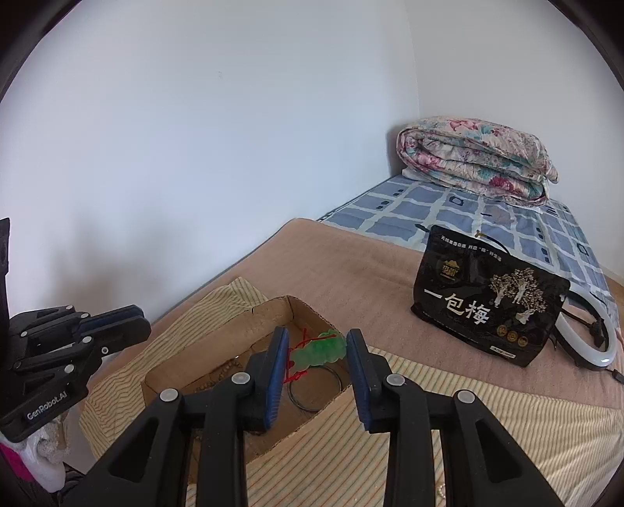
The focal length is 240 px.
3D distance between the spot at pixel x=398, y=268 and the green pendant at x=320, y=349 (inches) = 15.2
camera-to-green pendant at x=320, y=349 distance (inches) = 4.9
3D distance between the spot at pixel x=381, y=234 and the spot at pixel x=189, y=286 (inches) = 19.1
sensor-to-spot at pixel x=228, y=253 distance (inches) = 21.1
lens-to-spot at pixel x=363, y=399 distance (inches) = 2.9
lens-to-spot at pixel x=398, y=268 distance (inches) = 18.4
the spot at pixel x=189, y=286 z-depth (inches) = 18.9
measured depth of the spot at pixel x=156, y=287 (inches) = 16.4
